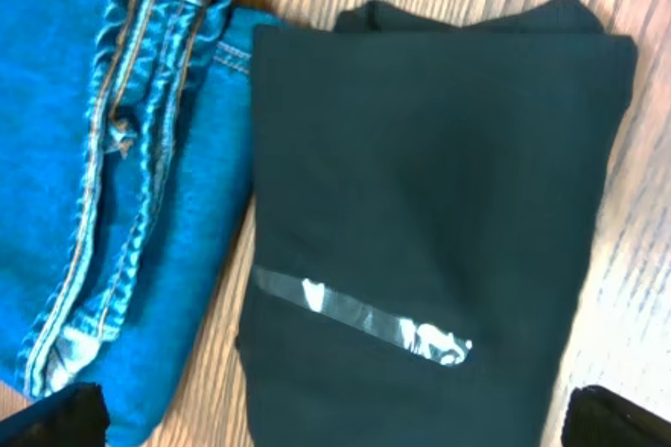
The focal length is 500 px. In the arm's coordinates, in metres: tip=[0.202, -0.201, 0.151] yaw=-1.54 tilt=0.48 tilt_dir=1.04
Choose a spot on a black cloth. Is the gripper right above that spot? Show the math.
Black cloth: pixel (437, 126)
Where the gripper would land: (451, 270)
Gap right in the picture ≈ -0.008 m
Gap up in the picture ≈ 0.057 m
Picture right, in the arm's axes = (cos(yaw), sin(yaw)) = (cos(-1.54), sin(-1.54)) = (0.031, -1.000)
Picture up, in the arm's axes = (-sin(yaw), cos(yaw)) = (1.000, 0.031)
Move = gap right × picture right + gap up × picture up = -0.008 × (0.031, -1.000) + 0.057 × (1.000, 0.031) = (0.057, 0.010) m
Target = tip + move = (0.202, -0.201) + (0.057, 0.010) = (0.259, -0.191) m
Distance to move = √(0.057² + 0.010²) = 0.058 m
Lined up (within 0.02 m)? 0.058 ≥ 0.02, so no
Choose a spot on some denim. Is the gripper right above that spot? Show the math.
Denim: pixel (79, 181)
Where the gripper would land: (451, 270)
Gap right in the picture ≈ -0.210 m
Gap up in the picture ≈ 0.028 m
Picture right, in the arm's axes = (cos(yaw), sin(yaw)) = (cos(-1.54), sin(-1.54)) = (0.031, -1.000)
Picture up, in the arm's axes = (-sin(yaw), cos(yaw)) = (1.000, 0.031)
Move = gap right × picture right + gap up × picture up = -0.210 × (0.031, -1.000) + 0.028 × (1.000, 0.031) = (0.021, 0.211) m
Target = tip + move = (0.202, -0.201) + (0.021, 0.211) = (0.223, 0.010) m
Distance to move = √(0.021² + 0.211²) = 0.212 m
Lined up (within 0.02 m)? 0.212 ≥ 0.02, so no
